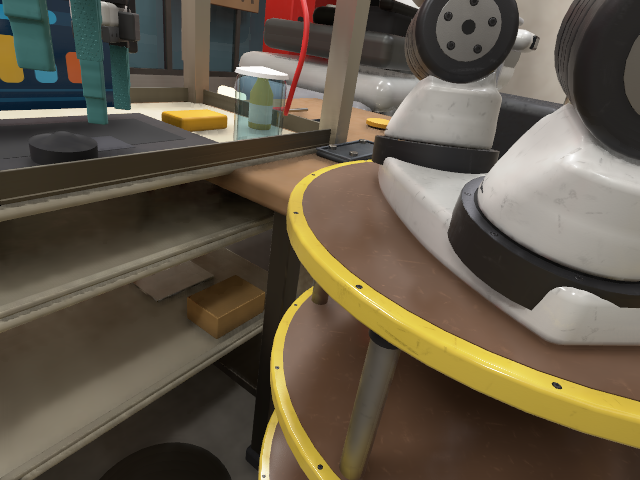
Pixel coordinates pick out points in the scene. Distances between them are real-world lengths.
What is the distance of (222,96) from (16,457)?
3.282 feet

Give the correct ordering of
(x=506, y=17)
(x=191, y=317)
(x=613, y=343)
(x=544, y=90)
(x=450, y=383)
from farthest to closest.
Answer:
(x=544, y=90) → (x=191, y=317) → (x=450, y=383) → (x=506, y=17) → (x=613, y=343)

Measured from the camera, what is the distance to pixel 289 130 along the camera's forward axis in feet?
3.838

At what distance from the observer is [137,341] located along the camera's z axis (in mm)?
968

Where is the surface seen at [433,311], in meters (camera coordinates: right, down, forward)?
(0.085, 0.054, 0.303)

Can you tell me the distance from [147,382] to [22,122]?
56.5 cm

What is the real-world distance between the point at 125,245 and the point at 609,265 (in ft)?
2.436

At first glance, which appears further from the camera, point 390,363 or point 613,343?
point 390,363

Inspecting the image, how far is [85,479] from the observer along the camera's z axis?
101.6 centimetres

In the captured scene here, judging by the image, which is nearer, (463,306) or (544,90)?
(463,306)

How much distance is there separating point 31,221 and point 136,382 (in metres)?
0.388

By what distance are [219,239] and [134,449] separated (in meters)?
0.707

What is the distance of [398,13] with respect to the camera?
6.717 feet

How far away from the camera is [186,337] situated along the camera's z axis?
3.293 feet

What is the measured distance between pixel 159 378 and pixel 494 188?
0.821m

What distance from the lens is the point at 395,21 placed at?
6.715 feet

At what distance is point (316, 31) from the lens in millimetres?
2150

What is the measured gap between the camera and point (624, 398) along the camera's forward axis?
9.80 inches

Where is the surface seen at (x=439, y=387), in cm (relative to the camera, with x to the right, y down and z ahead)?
(16.1, 19.9, 54.5)

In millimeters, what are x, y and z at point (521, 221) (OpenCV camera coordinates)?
(141, -13, 283)

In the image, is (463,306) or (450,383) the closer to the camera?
(463,306)

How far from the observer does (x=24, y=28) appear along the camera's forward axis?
0.308 m

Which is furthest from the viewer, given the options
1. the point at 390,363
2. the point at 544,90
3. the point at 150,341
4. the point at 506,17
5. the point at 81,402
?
the point at 544,90
